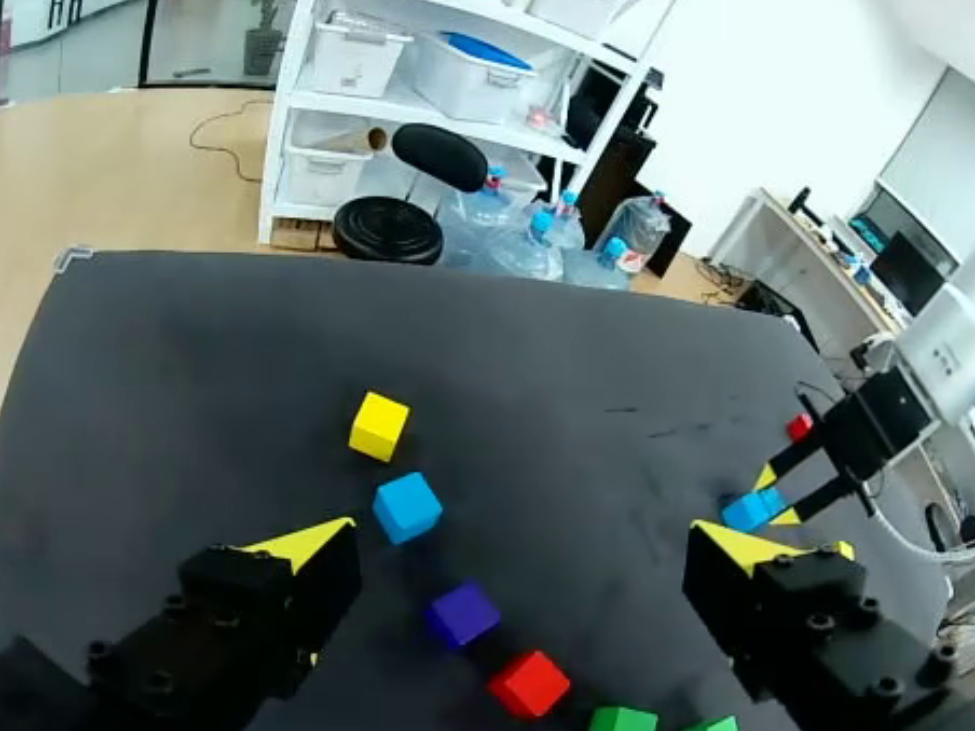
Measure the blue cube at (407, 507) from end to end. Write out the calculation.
Physical size ≈ 3.4 cm
Opposite edges: (394, 481), (420, 534)
Size in the image = sqrt((420 - 394)^2 + (534 - 481)^2) = 59 px
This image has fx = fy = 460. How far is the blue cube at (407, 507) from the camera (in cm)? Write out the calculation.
Depth = focal length * physical size / size in the image = 460 * 3.4 / 59 = 26.5 cm
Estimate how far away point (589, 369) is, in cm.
45.0
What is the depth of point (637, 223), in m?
1.98
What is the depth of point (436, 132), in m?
1.12
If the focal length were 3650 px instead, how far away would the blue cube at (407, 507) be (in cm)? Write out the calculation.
Depth = focal length * physical size / size in the image = 3650 * 3.4 / 59 = 210.3 cm
